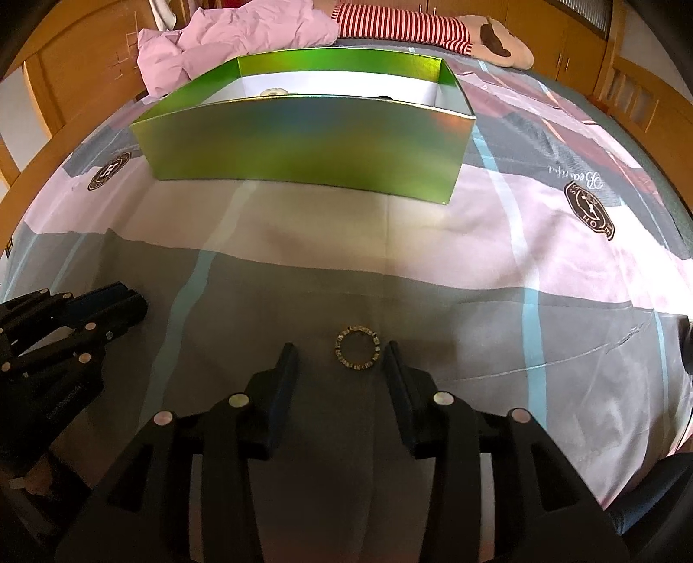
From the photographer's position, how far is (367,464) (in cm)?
9.8

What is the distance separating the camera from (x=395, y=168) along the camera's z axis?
0.16 m

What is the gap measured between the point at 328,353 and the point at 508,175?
0.749ft

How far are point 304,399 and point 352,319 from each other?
4.7 centimetres

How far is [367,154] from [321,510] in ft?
0.66

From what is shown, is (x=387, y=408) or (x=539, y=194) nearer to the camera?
(x=387, y=408)

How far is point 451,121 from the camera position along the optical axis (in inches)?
4.88

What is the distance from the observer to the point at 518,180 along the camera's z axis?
20.1cm

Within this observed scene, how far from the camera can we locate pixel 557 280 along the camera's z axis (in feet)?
0.48

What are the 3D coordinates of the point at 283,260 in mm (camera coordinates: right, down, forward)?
(-35, -13, 156)

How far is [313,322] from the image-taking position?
0.445 ft

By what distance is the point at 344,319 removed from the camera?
0.14 m

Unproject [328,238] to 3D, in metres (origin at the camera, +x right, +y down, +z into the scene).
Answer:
(-0.009, -0.027, 0.165)

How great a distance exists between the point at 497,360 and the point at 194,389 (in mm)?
160

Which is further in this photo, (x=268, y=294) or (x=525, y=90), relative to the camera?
(x=525, y=90)

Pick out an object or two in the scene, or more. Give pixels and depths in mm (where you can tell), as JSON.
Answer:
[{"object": "beaded gold-and-silver bracelet", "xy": [358, 347]}, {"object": "shiny green open box", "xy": [302, 143], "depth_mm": 161}]

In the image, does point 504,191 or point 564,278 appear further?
point 504,191

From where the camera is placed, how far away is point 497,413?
0.348ft
